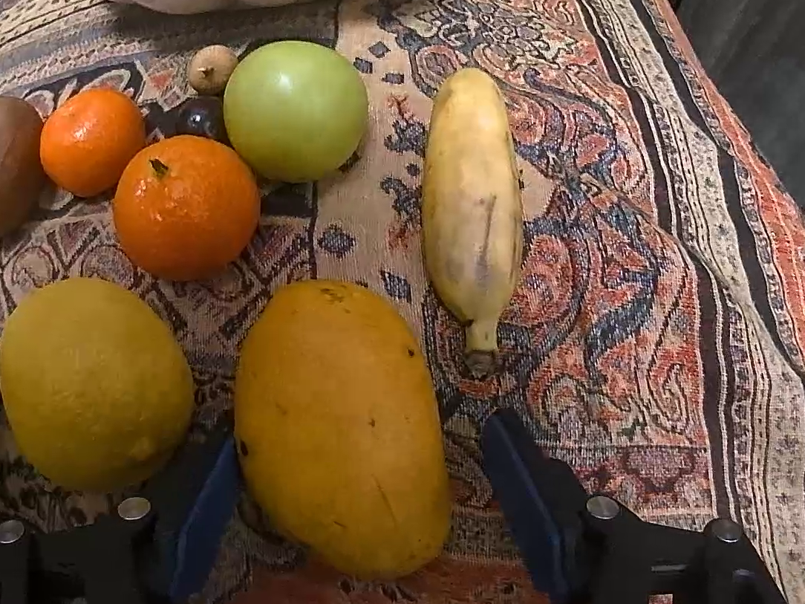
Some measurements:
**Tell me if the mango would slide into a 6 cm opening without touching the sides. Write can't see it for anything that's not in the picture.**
Yes.

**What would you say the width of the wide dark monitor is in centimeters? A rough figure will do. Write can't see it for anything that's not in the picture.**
can't see it

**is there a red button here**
No.

